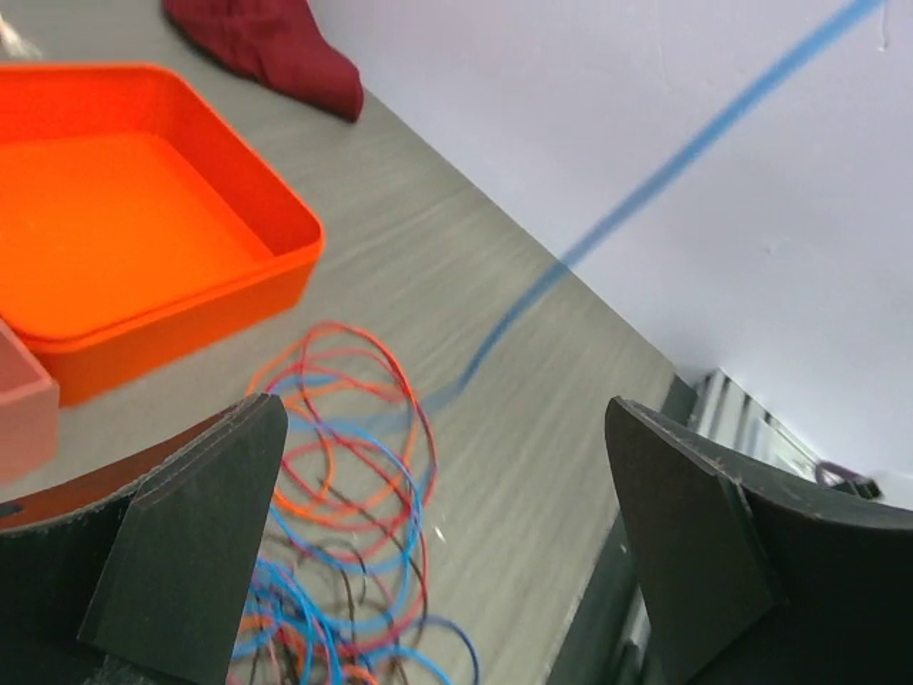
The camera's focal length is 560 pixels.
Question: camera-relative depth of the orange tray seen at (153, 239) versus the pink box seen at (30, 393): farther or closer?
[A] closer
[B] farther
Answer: [B] farther

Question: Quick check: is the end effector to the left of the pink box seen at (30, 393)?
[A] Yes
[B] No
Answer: [B] No

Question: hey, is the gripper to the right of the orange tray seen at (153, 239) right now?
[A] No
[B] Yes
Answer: [B] Yes

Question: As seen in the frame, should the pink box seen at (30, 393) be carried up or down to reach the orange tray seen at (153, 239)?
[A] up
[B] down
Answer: [A] up

